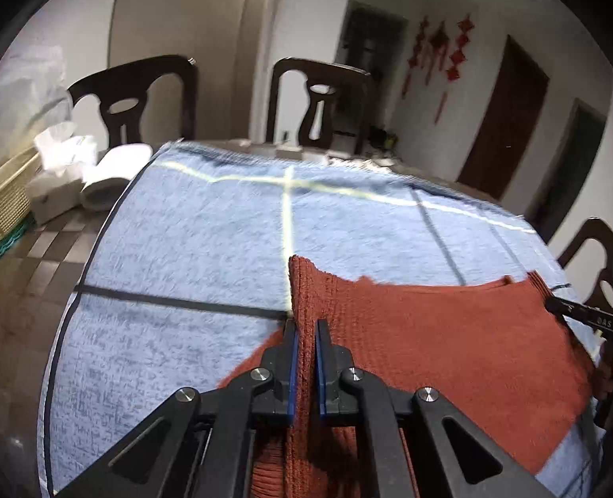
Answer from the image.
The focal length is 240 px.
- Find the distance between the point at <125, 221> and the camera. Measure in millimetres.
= 166
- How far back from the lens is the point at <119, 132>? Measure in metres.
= 0.418
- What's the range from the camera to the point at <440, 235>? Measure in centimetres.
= 25.4
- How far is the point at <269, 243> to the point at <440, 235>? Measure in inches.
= 7.7
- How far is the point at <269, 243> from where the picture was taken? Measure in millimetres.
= 194
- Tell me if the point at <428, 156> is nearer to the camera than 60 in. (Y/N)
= N
